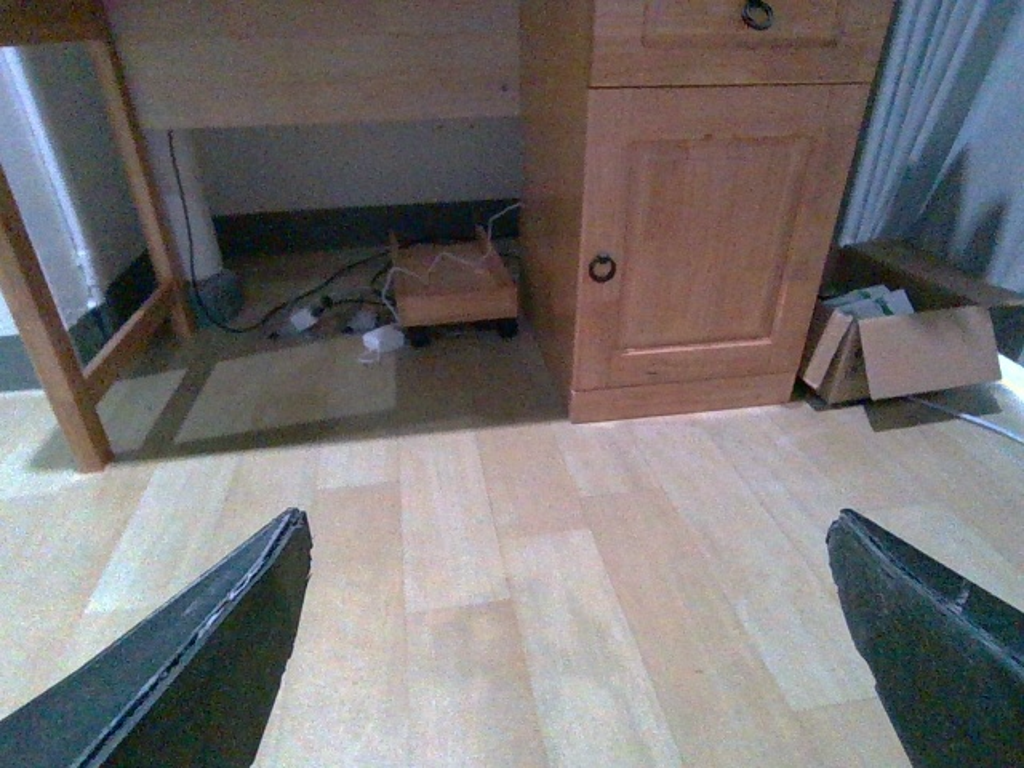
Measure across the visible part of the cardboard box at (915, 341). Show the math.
True size ≈ 31.4 cm
Edges: (818, 305), (999, 373)
Size in the image = sqrt((999 - 818)^2 + (373 - 305)^2) = 193 px
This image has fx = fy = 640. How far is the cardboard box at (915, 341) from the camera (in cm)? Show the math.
Distance = focal length * true size / size in the image = 640 * 31.4 / 193 = 104.1 cm
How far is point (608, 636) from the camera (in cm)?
73.6
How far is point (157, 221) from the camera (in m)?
1.255
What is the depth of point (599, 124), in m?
0.851
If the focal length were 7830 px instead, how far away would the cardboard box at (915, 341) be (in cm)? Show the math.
Distance = focal length * true size / size in the image = 7830 * 31.4 / 193 = 1273.9 cm
